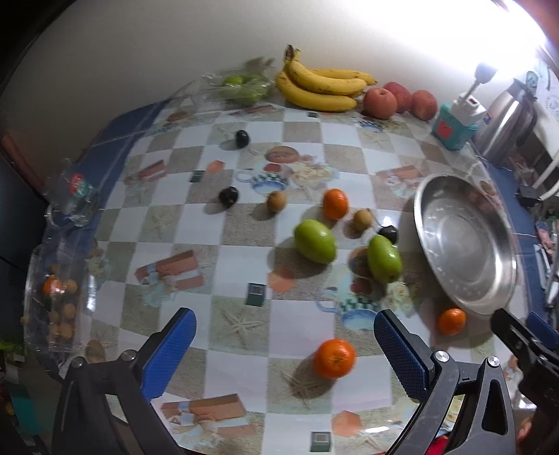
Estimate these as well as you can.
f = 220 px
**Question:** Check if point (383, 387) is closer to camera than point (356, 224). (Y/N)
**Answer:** Y

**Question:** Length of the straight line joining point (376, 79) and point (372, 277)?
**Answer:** 48.4 centimeters

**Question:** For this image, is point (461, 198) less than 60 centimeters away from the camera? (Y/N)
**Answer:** Y

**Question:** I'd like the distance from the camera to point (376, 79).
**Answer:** 37.4 centimeters

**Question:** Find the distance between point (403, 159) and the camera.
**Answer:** 31.0 centimeters

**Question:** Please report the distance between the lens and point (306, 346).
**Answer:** 20.3 centimeters

